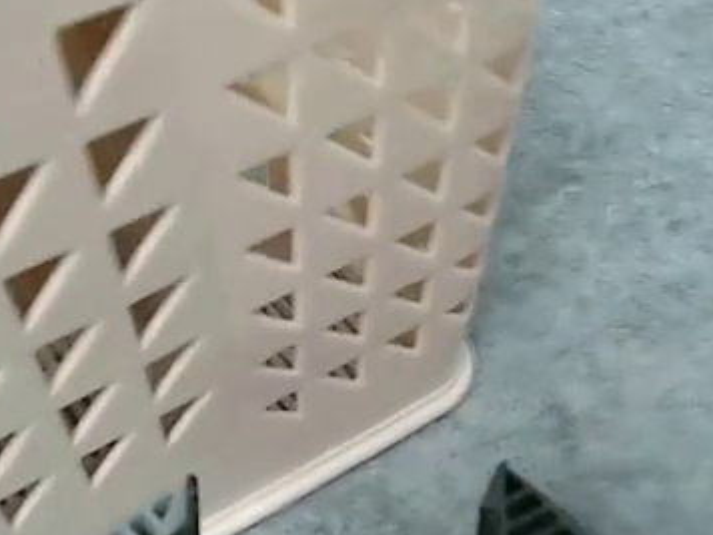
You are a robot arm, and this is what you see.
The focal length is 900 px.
* **farther target (the spot at pixel (x=441, y=117), the basket @ (x=161, y=167)):** The spot at pixel (x=441, y=117).
* **nearer to lens (the spot at pixel (x=143, y=3) / the spot at pixel (x=143, y=381)):** The spot at pixel (x=143, y=3).
* **nearer to lens (the spot at pixel (x=699, y=217) / the spot at pixel (x=503, y=3)):** The spot at pixel (x=503, y=3).
* **the spot at pixel (x=623, y=491) depth estimate:** 20 centimeters.
* **the spot at pixel (x=521, y=435) depth estimate:** 20 centimeters.
